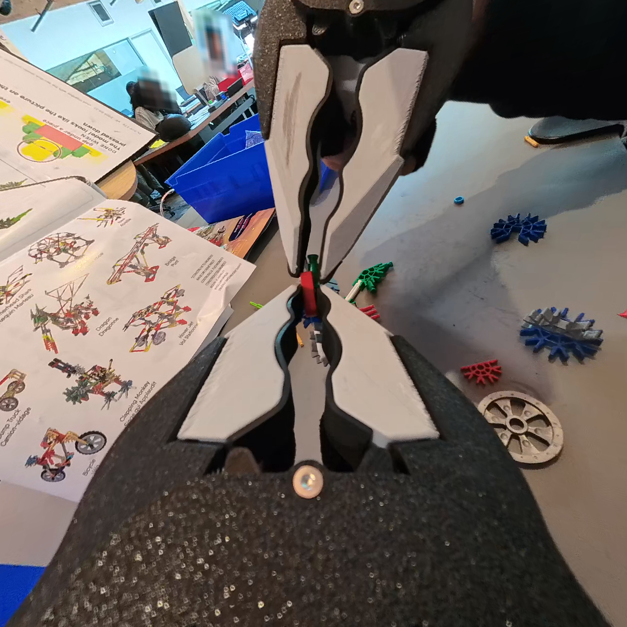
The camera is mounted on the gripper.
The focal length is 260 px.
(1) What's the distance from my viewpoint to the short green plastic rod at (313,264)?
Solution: 13.4 cm
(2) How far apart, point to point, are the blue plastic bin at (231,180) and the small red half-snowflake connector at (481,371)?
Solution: 45.0 cm
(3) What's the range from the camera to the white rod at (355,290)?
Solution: 25.7 cm
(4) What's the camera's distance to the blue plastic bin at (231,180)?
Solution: 44.1 cm
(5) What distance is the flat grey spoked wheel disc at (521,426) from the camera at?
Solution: 14.8 cm
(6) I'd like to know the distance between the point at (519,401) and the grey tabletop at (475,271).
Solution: 11.3 cm
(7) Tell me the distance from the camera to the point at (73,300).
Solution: 16.6 cm
